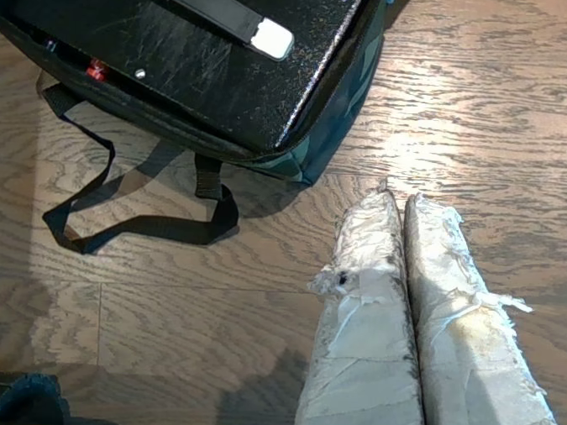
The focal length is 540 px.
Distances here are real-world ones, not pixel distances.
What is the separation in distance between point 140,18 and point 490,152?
362mm

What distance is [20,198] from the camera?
2.060 ft

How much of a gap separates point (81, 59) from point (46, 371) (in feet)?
1.09

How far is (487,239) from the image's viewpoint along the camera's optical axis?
558 mm

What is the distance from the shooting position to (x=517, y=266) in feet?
1.81

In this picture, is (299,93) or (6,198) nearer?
(299,93)

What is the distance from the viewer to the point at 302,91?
17.52 inches

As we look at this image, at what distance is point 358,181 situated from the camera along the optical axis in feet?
1.91

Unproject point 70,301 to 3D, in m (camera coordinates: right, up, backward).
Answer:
(-0.226, -0.097, -0.612)

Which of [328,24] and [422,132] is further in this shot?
[422,132]

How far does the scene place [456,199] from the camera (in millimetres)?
566

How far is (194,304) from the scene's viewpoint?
1.950 ft

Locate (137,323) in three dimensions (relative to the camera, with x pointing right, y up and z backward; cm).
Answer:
(-15.4, -12.1, -60.1)

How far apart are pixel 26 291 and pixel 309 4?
426mm

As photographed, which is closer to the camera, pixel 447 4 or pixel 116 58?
pixel 116 58

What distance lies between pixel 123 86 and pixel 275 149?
0.488ft

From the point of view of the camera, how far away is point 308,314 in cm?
57.9

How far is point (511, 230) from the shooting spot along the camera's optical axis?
55.5cm

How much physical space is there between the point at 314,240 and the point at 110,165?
9.23 inches

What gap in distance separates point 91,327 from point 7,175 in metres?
0.19

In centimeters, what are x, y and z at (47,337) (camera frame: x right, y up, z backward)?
(-25.1, -13.6, -61.3)
